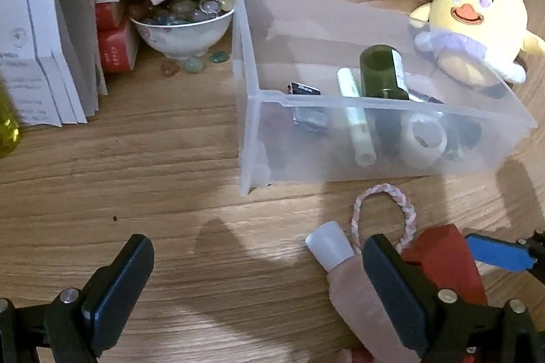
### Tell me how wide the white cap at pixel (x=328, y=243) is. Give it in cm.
about 2.0 centimeters

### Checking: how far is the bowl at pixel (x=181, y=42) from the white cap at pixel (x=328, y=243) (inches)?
about 8.0 inches

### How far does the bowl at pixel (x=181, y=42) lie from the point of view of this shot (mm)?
about 228 millimeters

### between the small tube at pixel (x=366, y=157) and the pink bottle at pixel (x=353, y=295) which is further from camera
the small tube

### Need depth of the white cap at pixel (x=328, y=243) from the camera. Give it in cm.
about 13.9 centimeters

